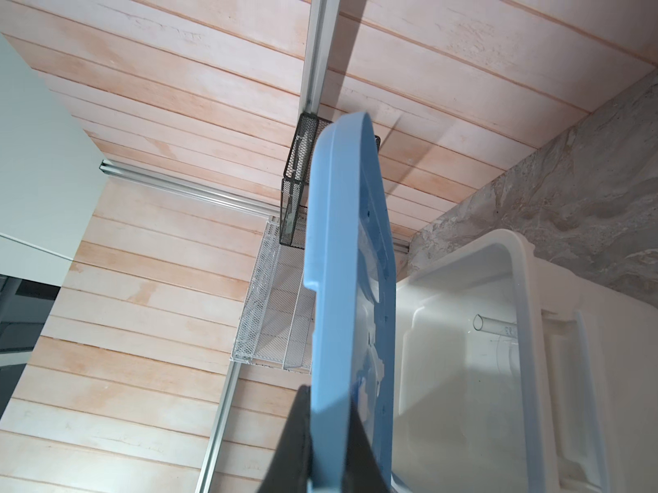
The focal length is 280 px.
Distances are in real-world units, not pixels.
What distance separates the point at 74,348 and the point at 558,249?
1.039 metres

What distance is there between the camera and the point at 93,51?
18.06 inches

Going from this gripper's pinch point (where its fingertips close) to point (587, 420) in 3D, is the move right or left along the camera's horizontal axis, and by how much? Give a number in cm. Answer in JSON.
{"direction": "right", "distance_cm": 15.7}

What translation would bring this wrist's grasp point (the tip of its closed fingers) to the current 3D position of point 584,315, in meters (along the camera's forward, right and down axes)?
(0.097, 0.177, -0.005)

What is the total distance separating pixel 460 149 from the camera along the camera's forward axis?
48.8 cm

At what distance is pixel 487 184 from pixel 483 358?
1.008 ft

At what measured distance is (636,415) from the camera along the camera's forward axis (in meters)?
0.210

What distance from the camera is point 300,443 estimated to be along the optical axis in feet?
0.223

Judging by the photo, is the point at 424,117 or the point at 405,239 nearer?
the point at 424,117

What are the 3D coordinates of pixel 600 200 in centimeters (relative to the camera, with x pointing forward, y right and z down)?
(33.8, 32.5, -5.2)

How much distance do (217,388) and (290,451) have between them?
30.88 inches

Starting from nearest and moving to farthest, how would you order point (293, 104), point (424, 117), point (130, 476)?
point (424, 117), point (293, 104), point (130, 476)

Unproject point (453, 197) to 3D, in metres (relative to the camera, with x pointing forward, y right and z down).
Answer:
(0.622, 0.277, -0.103)

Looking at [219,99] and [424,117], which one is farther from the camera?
[219,99]

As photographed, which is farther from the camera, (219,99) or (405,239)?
(405,239)

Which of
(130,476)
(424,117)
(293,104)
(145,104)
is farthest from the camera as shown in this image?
(130,476)

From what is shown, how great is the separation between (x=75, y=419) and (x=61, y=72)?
0.735 m

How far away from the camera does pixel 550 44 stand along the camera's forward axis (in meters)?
0.315

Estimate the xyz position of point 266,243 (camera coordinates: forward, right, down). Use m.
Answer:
(0.755, -0.175, -0.009)

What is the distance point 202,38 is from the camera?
0.401 meters

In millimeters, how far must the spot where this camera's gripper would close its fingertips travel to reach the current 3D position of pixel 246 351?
650

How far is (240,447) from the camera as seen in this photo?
703 mm

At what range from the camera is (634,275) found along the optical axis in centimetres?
28.9

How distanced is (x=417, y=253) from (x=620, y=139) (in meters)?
0.490

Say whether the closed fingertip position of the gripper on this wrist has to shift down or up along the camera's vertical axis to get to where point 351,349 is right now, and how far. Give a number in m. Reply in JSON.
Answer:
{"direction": "up", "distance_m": 0.022}

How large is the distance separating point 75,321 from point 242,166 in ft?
1.910

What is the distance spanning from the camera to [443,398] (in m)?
0.470
